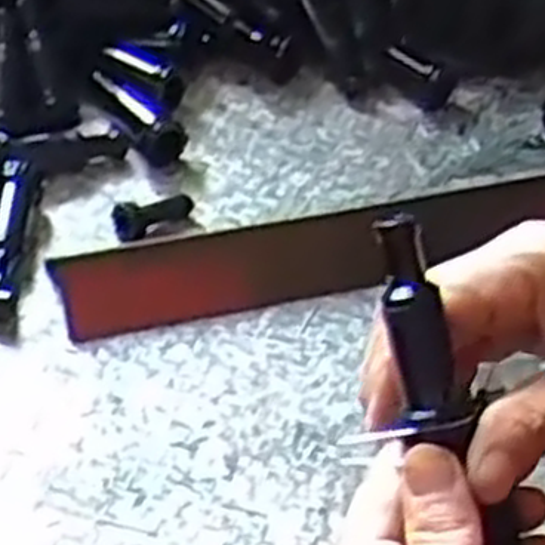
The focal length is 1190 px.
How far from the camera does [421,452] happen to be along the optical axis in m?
0.35

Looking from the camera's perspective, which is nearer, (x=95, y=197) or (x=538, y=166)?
(x=95, y=197)

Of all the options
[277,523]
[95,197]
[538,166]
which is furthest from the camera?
[538,166]

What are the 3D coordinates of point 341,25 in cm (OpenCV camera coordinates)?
(3.6, -13.1, 64.9)

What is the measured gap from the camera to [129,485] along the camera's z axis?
0.45 metres

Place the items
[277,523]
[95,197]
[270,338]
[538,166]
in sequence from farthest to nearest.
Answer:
1. [538,166]
2. [95,197]
3. [270,338]
4. [277,523]

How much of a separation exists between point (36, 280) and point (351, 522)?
8.57 inches

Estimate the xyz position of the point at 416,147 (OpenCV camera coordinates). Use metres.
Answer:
(0.074, -0.064, 0.622)

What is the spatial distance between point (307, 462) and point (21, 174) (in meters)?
0.19

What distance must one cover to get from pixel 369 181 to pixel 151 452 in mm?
201

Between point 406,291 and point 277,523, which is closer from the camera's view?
point 406,291

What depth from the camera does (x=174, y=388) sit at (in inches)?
19.23

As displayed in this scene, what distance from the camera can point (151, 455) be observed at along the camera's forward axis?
1.522ft

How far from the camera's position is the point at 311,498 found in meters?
0.46

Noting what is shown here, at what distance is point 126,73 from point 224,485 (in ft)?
0.81

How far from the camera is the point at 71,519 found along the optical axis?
0.44m

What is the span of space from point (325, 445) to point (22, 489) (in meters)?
0.12

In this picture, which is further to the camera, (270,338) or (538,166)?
(538,166)

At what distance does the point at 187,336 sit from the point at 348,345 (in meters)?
0.07

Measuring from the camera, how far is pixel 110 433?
46.8 cm

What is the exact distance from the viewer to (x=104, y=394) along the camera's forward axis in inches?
18.92

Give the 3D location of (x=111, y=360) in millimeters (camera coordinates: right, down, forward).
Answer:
(-67, 37, 494)

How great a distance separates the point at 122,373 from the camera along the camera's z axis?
1.604ft
